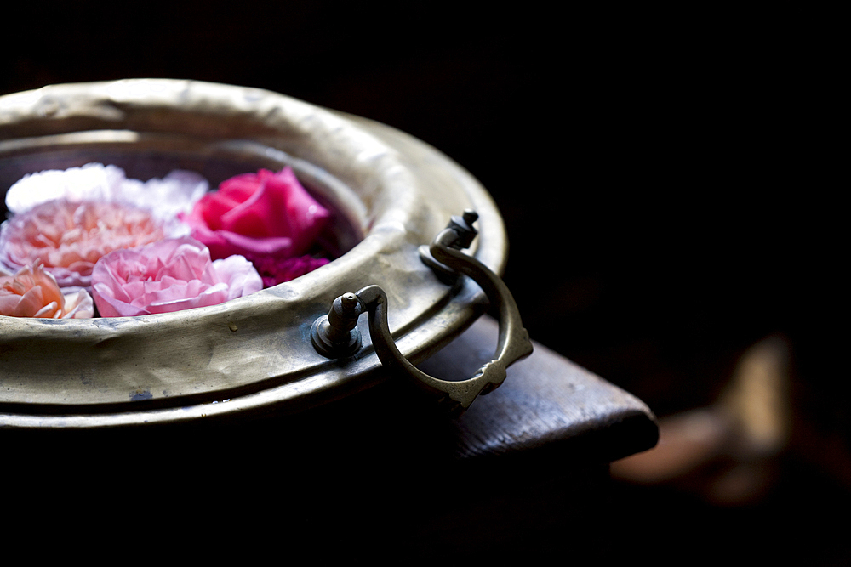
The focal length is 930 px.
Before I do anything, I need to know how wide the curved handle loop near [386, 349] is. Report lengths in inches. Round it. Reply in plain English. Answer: To grasp the curved handle loop near [386, 349], the gripper must open about 4 in.
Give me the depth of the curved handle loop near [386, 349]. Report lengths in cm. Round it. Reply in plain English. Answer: Relative to the camera, the curved handle loop near [386, 349] sits at a depth of 39 cm.
